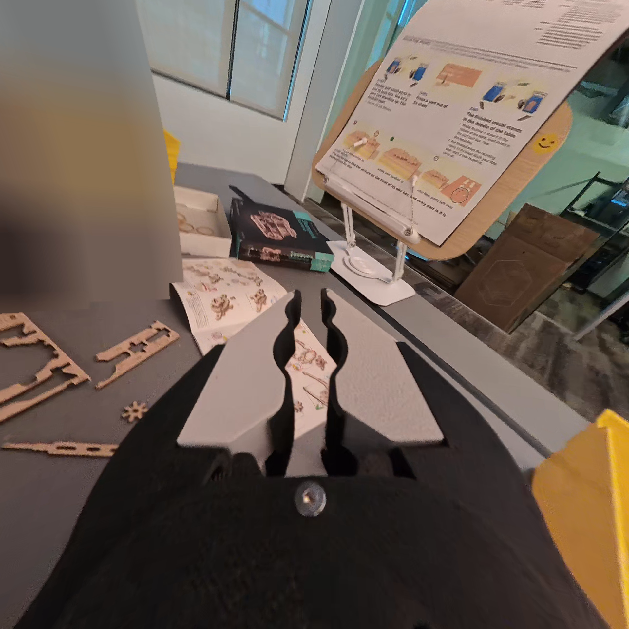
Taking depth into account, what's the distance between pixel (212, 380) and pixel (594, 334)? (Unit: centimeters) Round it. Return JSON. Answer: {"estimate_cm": 483}
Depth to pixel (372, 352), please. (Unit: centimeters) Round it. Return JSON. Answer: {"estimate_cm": 9}
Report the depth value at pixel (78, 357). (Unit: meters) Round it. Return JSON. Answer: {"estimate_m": 0.23}
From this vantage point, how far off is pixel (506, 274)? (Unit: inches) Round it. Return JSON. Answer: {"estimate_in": 90}
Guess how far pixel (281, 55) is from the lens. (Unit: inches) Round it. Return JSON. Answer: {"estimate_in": 108}
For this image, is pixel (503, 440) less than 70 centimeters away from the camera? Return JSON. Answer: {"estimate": true}
